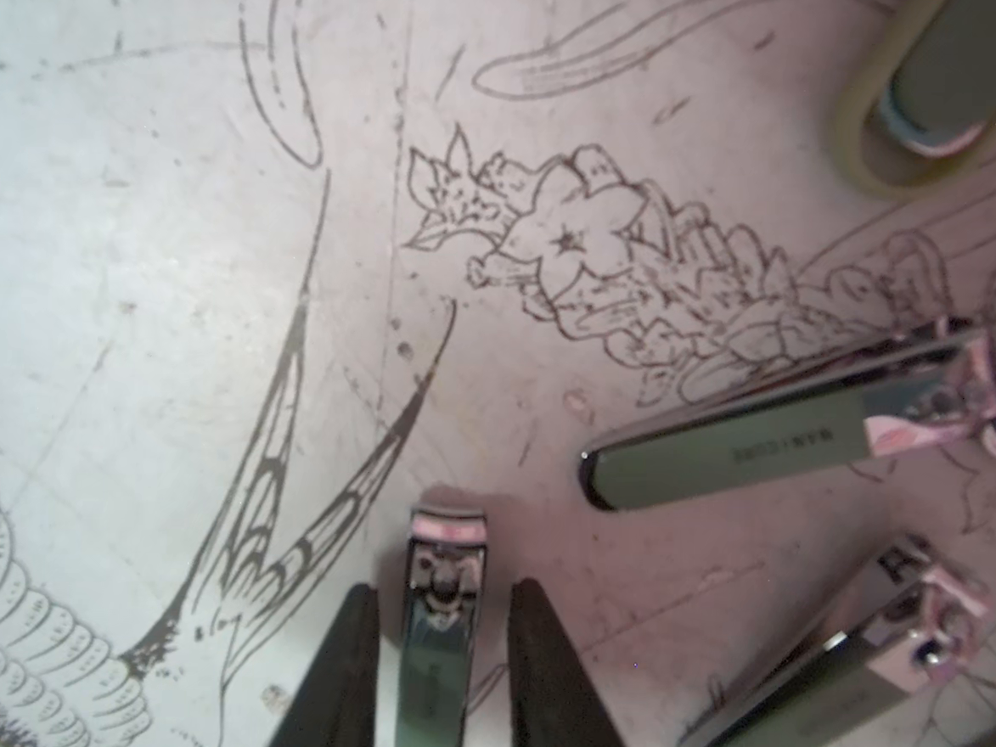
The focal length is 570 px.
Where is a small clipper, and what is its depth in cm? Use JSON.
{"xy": [447, 534], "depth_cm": 9.1}
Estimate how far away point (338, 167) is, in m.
0.083
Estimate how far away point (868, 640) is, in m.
0.087
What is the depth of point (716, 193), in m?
0.082
